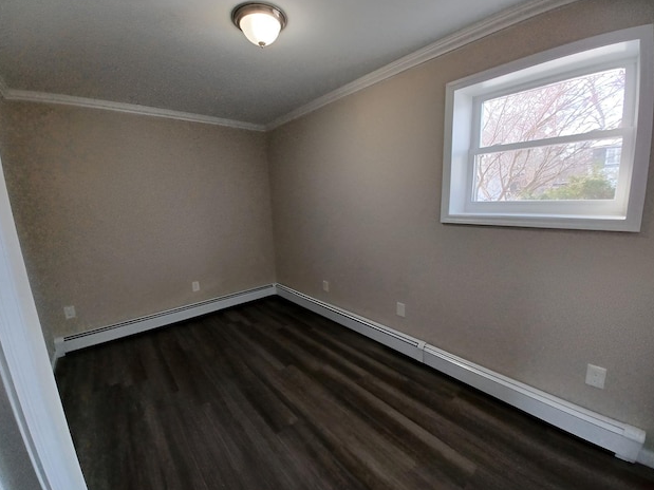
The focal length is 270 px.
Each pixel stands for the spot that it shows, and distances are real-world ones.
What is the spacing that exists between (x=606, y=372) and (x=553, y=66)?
1679 millimetres

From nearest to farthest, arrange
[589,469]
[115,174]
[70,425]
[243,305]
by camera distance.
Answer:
[589,469], [70,425], [115,174], [243,305]

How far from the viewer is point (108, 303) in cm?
269

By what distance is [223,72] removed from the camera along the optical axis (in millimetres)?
2088

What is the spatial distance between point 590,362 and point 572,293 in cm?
39

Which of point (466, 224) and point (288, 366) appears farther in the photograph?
point (288, 366)

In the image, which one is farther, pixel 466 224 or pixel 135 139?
pixel 135 139

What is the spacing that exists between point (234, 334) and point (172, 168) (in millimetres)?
1937

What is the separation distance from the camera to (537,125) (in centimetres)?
167

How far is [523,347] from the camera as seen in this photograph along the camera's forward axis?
5.57 feet

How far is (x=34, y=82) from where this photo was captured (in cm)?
207

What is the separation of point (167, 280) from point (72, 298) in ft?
2.62

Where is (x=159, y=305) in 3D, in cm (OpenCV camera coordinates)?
(-190, 69, 299)

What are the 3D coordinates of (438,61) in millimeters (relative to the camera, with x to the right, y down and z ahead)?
(768, -1257, 1876)

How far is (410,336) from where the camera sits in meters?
2.29

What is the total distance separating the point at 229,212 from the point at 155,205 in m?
0.81

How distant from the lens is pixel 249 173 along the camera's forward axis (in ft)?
11.6

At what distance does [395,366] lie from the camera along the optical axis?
7.19 ft

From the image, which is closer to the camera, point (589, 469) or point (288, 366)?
point (589, 469)

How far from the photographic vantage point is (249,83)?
91.3 inches

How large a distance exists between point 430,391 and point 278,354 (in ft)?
4.20

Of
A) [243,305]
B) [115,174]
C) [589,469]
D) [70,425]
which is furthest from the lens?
[243,305]

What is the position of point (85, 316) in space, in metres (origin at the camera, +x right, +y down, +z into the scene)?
(-2.36, 0.70, 2.57)
